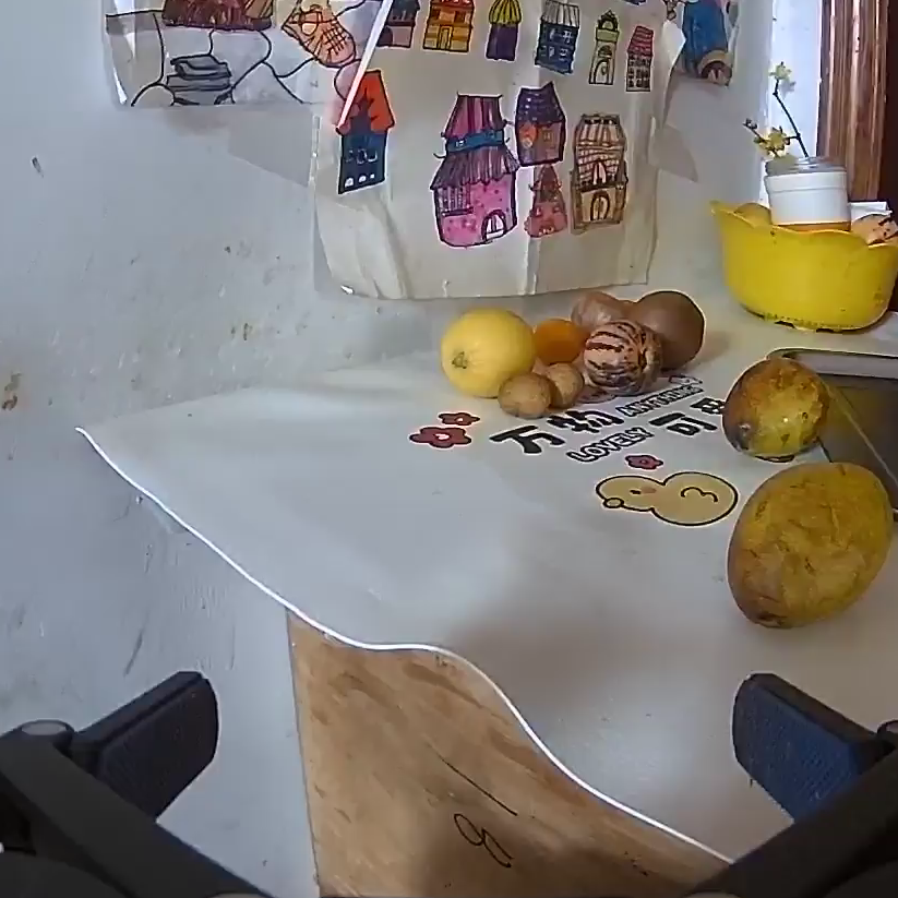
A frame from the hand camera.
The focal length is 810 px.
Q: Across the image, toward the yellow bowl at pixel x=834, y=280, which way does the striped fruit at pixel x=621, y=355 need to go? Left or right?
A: Right.
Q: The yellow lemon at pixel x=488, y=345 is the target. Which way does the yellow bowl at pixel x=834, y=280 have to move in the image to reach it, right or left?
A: Left.
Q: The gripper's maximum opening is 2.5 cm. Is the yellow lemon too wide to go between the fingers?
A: Yes.
